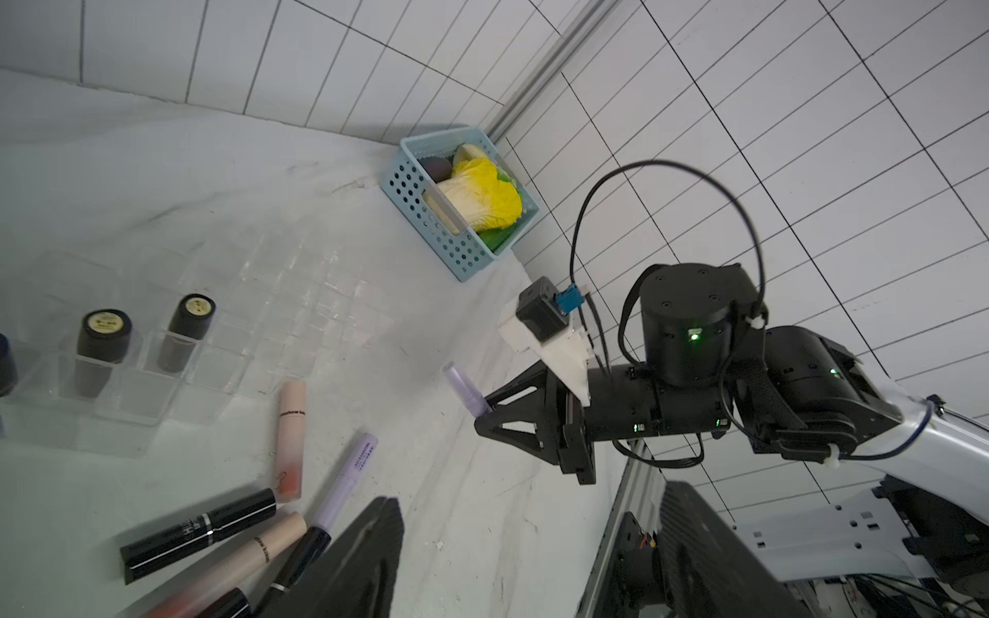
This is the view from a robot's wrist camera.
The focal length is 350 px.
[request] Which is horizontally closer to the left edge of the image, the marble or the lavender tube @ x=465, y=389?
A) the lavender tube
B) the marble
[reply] B
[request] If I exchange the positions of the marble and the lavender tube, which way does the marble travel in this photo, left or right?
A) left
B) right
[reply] B
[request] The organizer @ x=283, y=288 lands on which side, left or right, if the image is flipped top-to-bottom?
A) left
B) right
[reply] A
